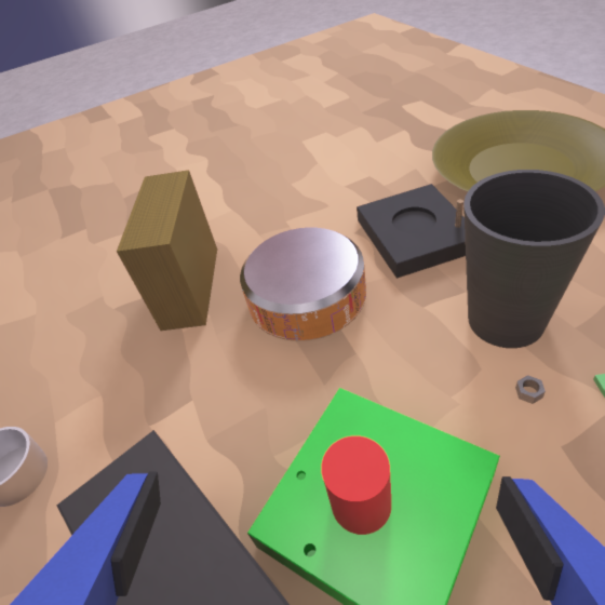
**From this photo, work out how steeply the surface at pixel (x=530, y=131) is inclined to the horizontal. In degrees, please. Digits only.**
28

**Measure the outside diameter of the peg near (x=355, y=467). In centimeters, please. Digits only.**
2.8

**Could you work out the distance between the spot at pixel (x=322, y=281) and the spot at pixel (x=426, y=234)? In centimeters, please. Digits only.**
9.9

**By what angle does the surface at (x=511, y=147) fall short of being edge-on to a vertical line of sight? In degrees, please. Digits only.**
88

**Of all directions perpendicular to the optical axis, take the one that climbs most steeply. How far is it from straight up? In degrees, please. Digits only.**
45

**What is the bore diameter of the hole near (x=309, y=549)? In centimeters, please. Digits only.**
0.6

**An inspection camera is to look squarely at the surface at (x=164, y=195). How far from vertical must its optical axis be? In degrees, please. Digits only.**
0

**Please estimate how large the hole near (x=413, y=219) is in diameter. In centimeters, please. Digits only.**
3.3

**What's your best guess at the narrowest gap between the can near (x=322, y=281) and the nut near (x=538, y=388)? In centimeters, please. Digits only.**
10.6

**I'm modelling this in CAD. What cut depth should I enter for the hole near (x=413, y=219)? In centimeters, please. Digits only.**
0.4

